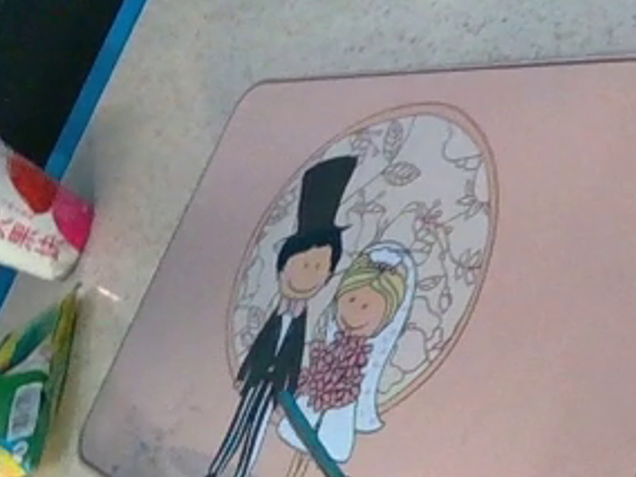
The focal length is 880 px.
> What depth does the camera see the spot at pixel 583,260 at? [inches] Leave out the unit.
8.7
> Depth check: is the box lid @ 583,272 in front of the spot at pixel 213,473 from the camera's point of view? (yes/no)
Yes
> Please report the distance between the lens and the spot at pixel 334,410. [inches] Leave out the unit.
10.4
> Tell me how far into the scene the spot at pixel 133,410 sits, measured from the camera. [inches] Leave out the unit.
13.5
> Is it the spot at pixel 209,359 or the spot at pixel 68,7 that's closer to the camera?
spot at pixel 209,359
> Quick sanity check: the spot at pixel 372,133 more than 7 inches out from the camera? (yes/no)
Yes
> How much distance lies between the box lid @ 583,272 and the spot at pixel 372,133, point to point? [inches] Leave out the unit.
4.4
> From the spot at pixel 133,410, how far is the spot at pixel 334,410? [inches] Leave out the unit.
4.4
